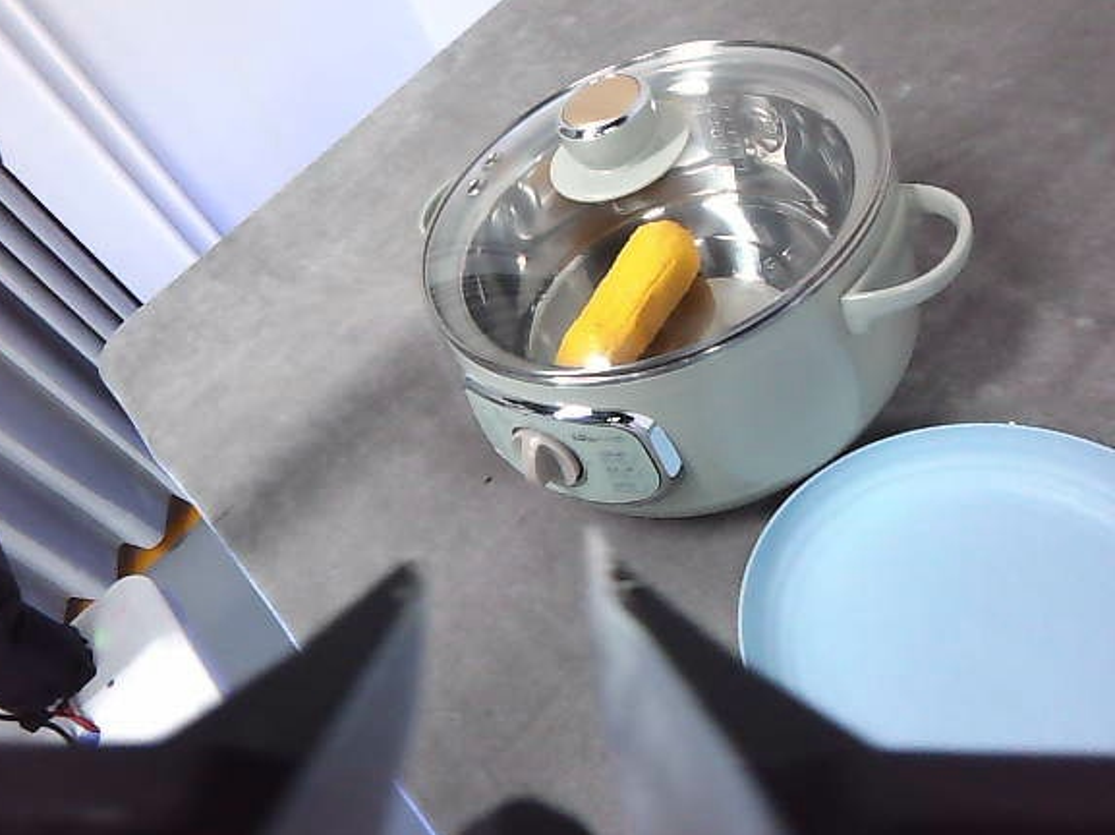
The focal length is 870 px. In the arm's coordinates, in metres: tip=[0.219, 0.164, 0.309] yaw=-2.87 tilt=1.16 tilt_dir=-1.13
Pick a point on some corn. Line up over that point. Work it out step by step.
Corn: pixel (630, 294)
Spot straight below the gripper: below the picture
Gap right in the picture ≈ -0.002 m
Gap up in the picture ≈ 0.298 m
Picture right, in the arm's axes = (cos(yaw), sin(yaw)) = (cos(-2.87), sin(-2.87)) = (-0.963, -0.268)
Picture up, in the arm's axes = (-sin(yaw), cos(yaw)) = (0.268, -0.963)
Move = gap right × picture right + gap up × picture up = -0.002 × (-0.963, -0.268) + 0.298 × (0.268, -0.963) = (0.082, -0.286) m
Target = tip + move = (0.219, 0.164) + (0.082, -0.286) = (0.301, -0.122) m
Length of the move = √(0.082² + (-0.286)²) = 0.298 m
Lined up to begin with (within 0.02 m)? 0.298 ≥ 0.02, so no
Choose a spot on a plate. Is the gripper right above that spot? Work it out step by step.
Plate: pixel (942, 596)
Spot straight below the gripper: below the picture
Gap right in the picture ≈ 0.106 m
Gap up in the picture ≈ 0.135 m
Picture right, in the arm's axes = (cos(yaw), sin(yaw)) = (cos(-2.87), sin(-2.87)) = (-0.963, -0.268)
Picture up, in the arm's axes = (-sin(yaw), cos(yaw)) = (0.268, -0.963)
Move = gap right × picture right + gap up × picture up = 0.106 × (-0.963, -0.268) + 0.135 × (0.268, -0.963) = (-0.066, -0.158) m
Target = tip + move = (0.219, 0.164) + (-0.066, -0.158) = (0.153, 0.006) m
Length of the move = √((-0.066)² + (-0.158)²) = 0.171 m
Lined up (within 0.02 m)? 0.171 ≥ 0.02, so no
